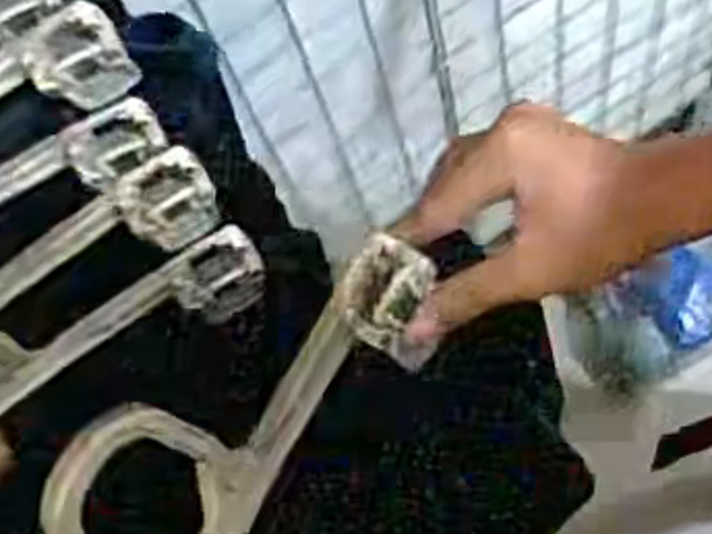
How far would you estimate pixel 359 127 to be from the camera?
0.938 metres

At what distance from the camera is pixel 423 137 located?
101.0 cm

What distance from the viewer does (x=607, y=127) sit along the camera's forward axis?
4.048 feet

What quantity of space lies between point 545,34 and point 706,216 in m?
0.574

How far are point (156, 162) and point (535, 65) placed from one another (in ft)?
1.888

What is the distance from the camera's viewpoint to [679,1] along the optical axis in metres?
1.086

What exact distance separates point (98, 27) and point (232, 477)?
0.684 ft

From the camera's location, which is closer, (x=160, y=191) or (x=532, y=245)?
(x=532, y=245)

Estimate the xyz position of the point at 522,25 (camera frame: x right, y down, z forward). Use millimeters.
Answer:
(134, -193, 960)

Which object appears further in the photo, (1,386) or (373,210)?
(373,210)

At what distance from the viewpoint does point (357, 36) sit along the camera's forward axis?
84.3cm

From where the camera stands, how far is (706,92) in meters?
1.331

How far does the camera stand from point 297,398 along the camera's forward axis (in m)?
0.444

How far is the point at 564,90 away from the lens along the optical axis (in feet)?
3.565

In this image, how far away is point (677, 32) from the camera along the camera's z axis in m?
1.132

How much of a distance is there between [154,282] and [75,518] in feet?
0.563

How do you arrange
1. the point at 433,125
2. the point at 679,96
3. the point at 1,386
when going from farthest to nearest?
1. the point at 679,96
2. the point at 433,125
3. the point at 1,386

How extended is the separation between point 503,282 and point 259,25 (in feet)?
1.188

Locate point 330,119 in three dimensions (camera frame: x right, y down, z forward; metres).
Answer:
(-0.018, -0.110, 0.904)

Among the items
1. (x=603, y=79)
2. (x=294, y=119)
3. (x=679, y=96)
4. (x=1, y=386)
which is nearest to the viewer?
(x=1, y=386)

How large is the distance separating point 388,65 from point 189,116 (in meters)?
0.350

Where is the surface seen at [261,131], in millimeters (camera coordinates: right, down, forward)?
(-66, -95, 861)
